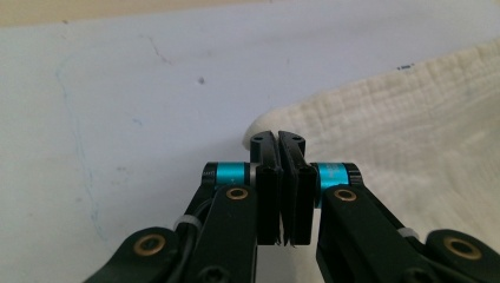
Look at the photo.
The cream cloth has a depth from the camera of 8.0 inches.
